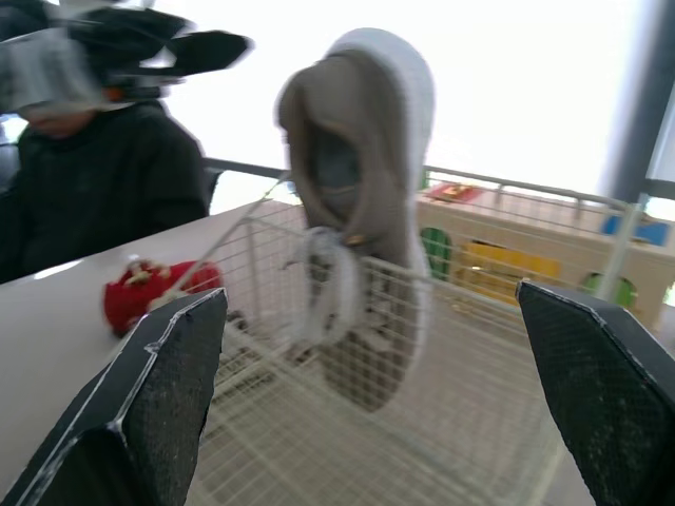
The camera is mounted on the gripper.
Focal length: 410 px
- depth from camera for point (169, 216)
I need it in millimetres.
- 874 mm
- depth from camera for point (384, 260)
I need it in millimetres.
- 260 mm
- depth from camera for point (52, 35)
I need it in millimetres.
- 291 mm
